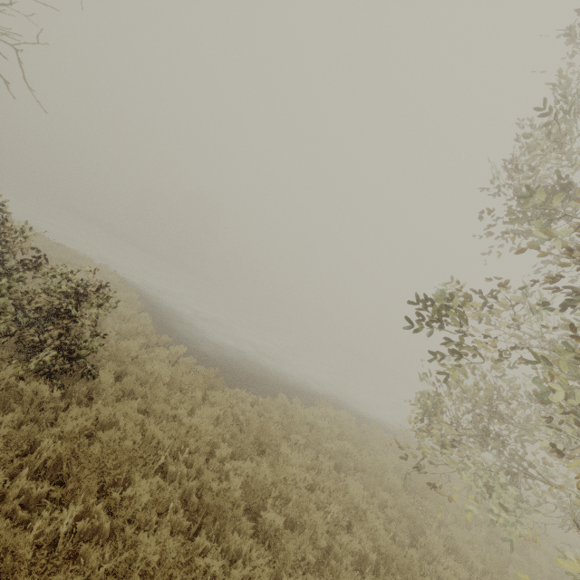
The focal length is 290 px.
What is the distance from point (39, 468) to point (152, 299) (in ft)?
49.5

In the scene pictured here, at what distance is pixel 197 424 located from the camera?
6082 mm

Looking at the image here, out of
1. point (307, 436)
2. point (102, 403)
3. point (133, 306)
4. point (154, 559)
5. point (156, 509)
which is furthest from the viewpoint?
point (133, 306)

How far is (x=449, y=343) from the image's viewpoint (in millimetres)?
4184

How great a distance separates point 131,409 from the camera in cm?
576

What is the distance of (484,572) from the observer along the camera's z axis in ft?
22.4

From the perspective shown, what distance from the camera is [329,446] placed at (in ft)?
28.5

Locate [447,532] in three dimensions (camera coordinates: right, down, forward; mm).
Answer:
(3899, 6012, 7191)

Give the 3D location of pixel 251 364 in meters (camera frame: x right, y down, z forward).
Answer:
(-1.98, 3.84, 14.90)

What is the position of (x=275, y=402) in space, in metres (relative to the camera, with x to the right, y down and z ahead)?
(-0.48, 3.82, 9.82)

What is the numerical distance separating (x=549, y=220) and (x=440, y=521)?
28.8ft

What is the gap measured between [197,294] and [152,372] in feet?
81.4

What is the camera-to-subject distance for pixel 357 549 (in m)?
5.12

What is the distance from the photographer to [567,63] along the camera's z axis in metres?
6.13

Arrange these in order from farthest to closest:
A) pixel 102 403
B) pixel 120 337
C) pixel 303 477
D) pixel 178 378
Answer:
pixel 120 337 → pixel 178 378 → pixel 303 477 → pixel 102 403

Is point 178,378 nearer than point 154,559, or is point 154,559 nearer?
point 154,559

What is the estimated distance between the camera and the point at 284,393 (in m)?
12.9

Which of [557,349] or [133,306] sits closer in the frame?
[557,349]

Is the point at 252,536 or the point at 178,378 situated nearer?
the point at 252,536
